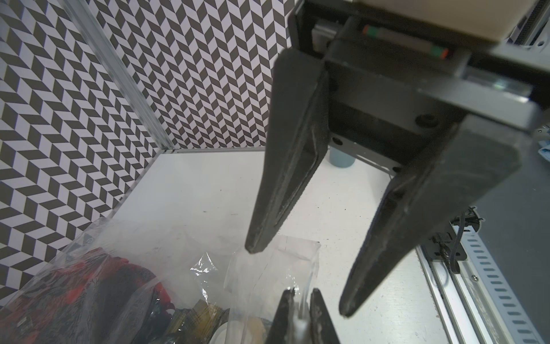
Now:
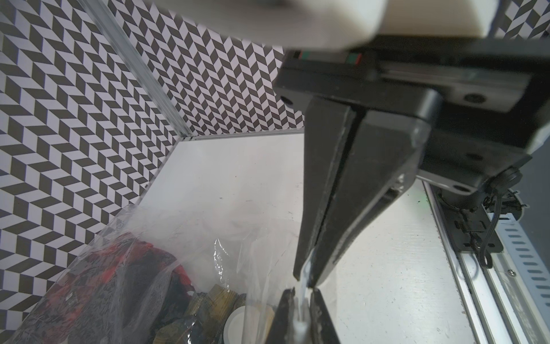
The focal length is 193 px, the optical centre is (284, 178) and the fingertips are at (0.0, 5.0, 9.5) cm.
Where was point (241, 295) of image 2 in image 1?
[226, 310]
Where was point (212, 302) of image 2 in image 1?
[197, 317]
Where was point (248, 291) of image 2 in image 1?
[234, 306]
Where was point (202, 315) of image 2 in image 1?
[187, 331]
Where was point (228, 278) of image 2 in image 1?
[214, 294]
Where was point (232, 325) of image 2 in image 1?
[219, 340]
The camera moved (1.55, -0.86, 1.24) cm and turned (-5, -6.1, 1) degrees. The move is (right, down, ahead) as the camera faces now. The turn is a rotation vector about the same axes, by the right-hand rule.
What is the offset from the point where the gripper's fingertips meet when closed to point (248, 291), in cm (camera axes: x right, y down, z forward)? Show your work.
Match in image 1: (234, 306)
Lens distortion: small
With the camera's turn undone = (234, 306) rotated by (5, 6.1, -1) degrees = (259, 281)
Disparity in x = 259 - 248 = 11 px
Pixels from centre = 259 - 284 = -25 px
Depth = (focal length · move right - pixels from centre · move ahead) / disparity = (193 · 1.55 - (-25) · 1.24) / 11 = (299.15 - (-31)) / 11 = 330.15 / 11 = 30.0 cm
Right of the camera ≈ -5.7 cm
Down from the camera ≈ 16.5 cm
Offset = (right, down, depth) - fingertips = (-5.7, 16.5, 30.0) - (0.0, 5.0, 9.5) = (-5.7, 11.5, 20.5) cm
Between the fingers? no
